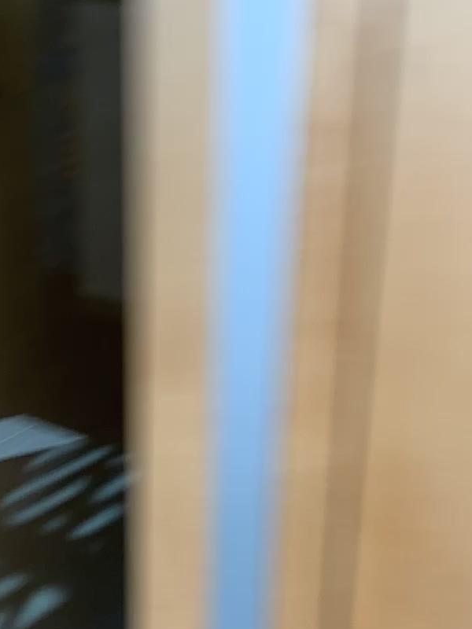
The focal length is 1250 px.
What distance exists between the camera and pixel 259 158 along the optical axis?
22.8 inches

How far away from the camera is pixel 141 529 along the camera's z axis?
0.74 m

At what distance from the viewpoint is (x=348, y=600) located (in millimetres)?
620

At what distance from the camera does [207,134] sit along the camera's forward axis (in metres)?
0.60

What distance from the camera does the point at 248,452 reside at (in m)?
0.63

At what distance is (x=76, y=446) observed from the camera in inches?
50.9

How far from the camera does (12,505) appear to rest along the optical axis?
1158 mm

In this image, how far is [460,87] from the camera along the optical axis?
0.51 metres

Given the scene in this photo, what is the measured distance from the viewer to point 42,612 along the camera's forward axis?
1.44 meters

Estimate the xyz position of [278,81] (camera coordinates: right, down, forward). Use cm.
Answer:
(2, -10, 56)
